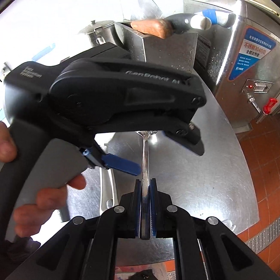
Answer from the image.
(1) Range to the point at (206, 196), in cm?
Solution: About 16.2 centimeters
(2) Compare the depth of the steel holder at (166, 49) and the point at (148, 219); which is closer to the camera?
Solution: The point at (148, 219)
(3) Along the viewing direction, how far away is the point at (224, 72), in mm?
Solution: About 231 millimeters
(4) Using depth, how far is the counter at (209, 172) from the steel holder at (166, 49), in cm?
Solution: About 23.4 centimeters
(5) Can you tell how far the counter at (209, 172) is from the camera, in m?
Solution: About 0.177 meters
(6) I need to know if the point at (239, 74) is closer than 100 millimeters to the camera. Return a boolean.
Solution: False
